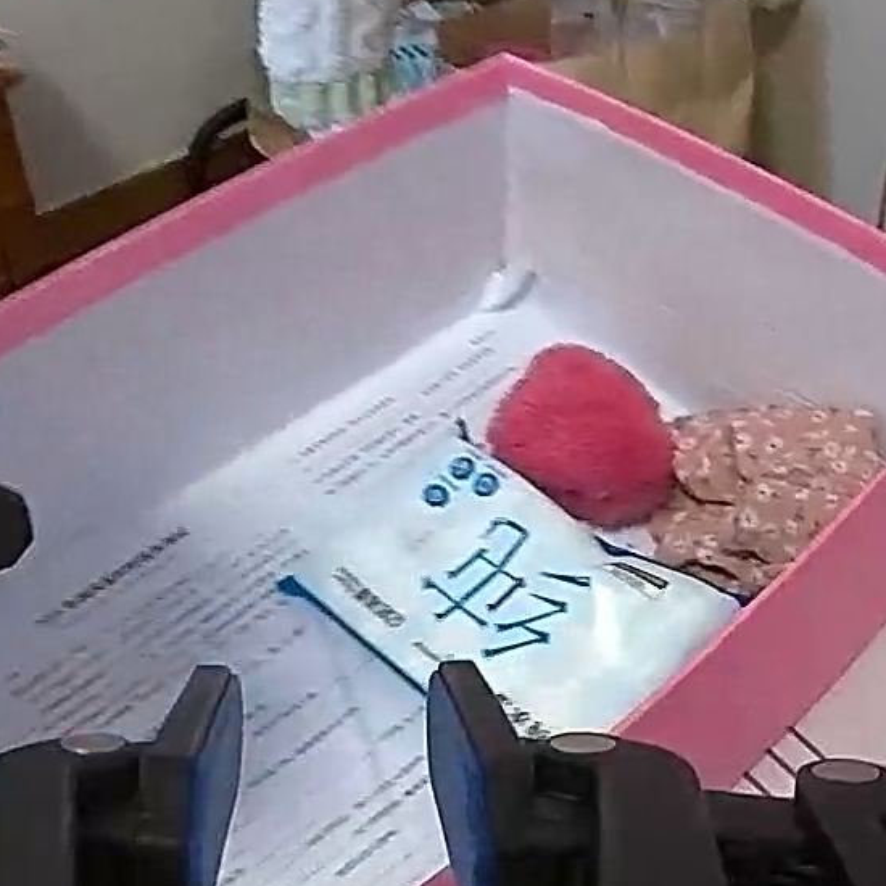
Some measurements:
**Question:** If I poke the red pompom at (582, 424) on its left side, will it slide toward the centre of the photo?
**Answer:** no

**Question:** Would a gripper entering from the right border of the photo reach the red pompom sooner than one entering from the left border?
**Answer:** yes

